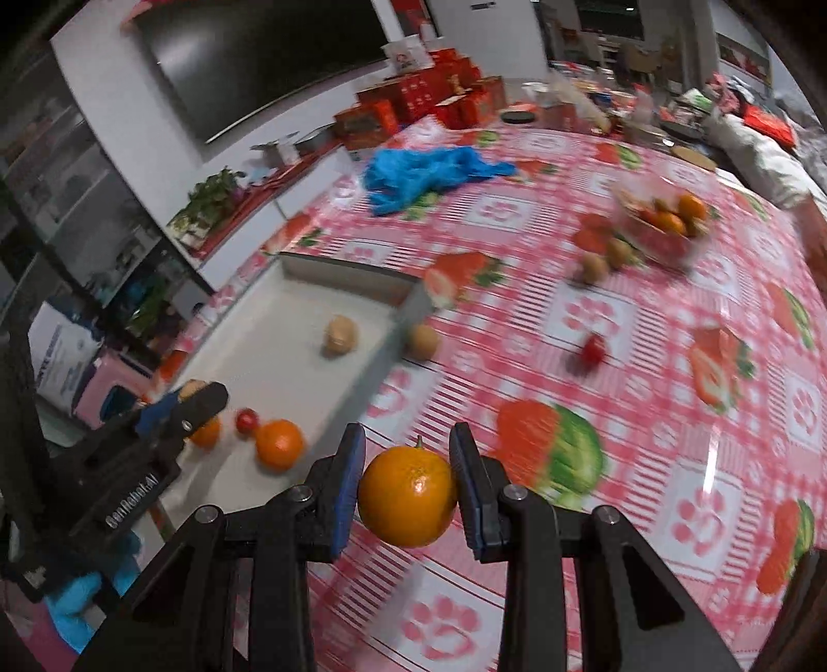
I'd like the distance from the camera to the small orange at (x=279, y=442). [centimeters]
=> Roughly 20.0 centimeters.
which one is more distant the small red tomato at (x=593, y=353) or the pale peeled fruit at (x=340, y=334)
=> The more distant is the pale peeled fruit.
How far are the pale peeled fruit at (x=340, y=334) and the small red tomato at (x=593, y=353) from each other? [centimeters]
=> They're about 19.1 centimeters apart.
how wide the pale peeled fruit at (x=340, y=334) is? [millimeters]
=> I'd put it at 26 millimeters.
